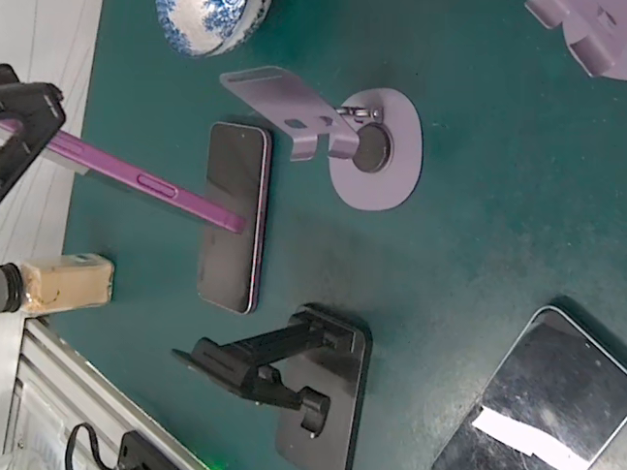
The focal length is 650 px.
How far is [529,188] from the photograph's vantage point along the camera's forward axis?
1.315 ft

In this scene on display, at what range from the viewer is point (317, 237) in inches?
20.17

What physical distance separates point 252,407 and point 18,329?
0.369 m

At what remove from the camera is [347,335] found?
476 mm

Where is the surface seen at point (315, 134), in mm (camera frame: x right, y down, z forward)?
(3, -64, 431)

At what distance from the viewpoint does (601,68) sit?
35.2 centimetres

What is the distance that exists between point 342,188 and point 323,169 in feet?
0.085

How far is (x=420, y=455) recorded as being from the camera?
45.8 centimetres

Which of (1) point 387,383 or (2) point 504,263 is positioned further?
(1) point 387,383

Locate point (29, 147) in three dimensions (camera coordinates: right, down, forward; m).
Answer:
(-0.097, -0.029, 0.227)

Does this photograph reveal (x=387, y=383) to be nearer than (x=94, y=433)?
Yes

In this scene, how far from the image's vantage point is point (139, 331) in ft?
2.179

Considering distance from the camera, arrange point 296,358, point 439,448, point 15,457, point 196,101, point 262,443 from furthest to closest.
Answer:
point 15,457 → point 196,101 → point 262,443 → point 296,358 → point 439,448

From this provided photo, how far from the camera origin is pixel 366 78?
48.0cm

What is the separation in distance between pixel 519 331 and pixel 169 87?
398 mm

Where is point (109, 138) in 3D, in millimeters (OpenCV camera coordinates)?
(-215, -99, 699)

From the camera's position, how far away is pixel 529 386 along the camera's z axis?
39.6cm

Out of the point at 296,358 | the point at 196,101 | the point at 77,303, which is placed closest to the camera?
the point at 296,358

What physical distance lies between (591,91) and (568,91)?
0.046ft

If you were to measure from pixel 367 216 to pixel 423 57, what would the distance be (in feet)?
0.375

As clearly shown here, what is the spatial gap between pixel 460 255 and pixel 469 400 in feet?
0.289

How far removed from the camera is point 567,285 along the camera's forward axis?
1.275ft

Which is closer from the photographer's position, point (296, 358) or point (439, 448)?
point (439, 448)
